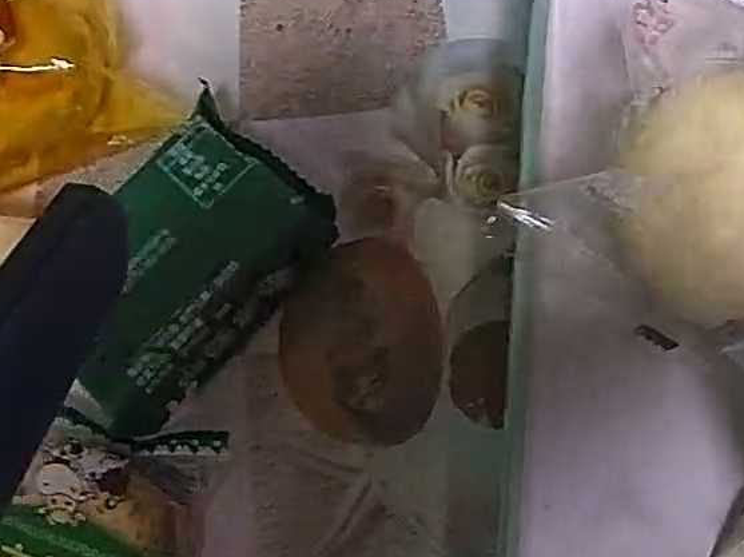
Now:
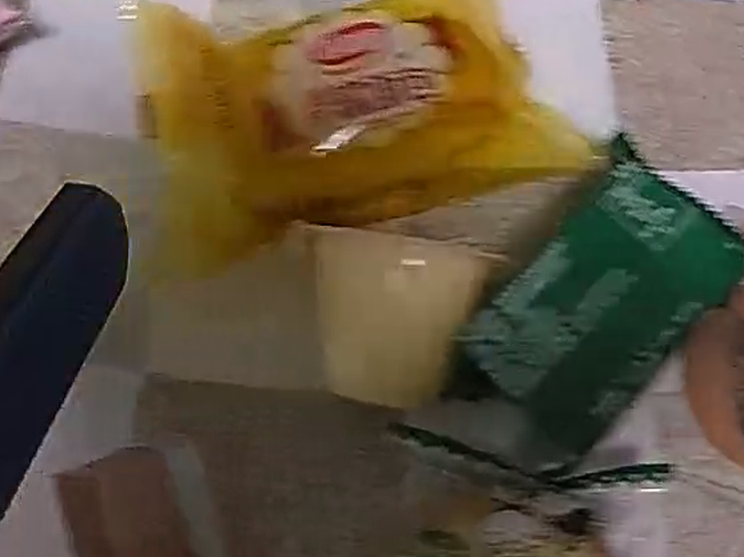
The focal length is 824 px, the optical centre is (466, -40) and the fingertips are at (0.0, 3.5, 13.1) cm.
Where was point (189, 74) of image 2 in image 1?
out of view
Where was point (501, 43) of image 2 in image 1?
[74, 12]
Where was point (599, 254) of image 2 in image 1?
[151, 214]
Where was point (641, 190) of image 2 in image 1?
[197, 146]
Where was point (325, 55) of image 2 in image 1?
out of view
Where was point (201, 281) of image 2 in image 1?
out of view
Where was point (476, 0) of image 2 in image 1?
out of view
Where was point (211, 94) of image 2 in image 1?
out of view
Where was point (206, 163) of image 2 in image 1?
out of view
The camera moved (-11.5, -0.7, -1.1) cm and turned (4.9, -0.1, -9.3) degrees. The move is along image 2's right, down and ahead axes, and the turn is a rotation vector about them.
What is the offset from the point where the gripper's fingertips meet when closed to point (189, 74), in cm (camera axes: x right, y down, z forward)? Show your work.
Same point in image 1: out of view, so can't triangulate
Depth ≈ 18.4 cm
Right of the camera ≈ -6.5 cm
Down from the camera ≈ 2.6 cm
Offset = (right, down, depth) - fingertips = (-6.5, 2.6, 18.4) - (0.0, 3.5, 13.1) = (-6.5, -0.9, 5.3) cm
Between the fingers? no
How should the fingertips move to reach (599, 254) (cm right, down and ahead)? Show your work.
Same point in image 1: (151, 214)
Lens distortion: too large to triangulate
Depth ≈ 18.1 cm
Right of the camera ≈ 3.1 cm
Down from the camera ≈ 6.8 cm
Offset = (right, down, depth) - fingertips = (3.1, 6.8, 18.1) - (0.0, 3.5, 13.1) = (3.1, 3.3, 5.0) cm
Between the fingers? no
